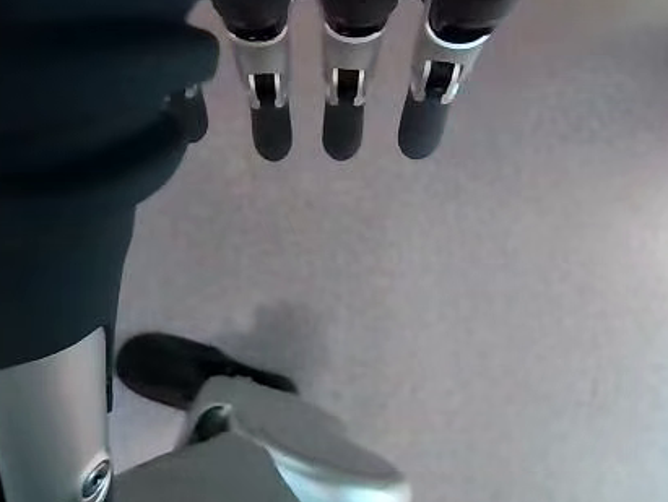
**Question:** Distance of the point at (82, 307) from the lens?
**Answer:** 0.071 m.

**Question:** Q: distance between the point at (467, 374) and the point at (82, 307)?
**Answer:** 0.598 m.

**Question:** So which is further, the point at (116, 429) or the point at (278, 450)?
**Answer:** The point at (116, 429).

**Question:** The point at (545, 322) — depth?
**Answer:** 0.652 m.

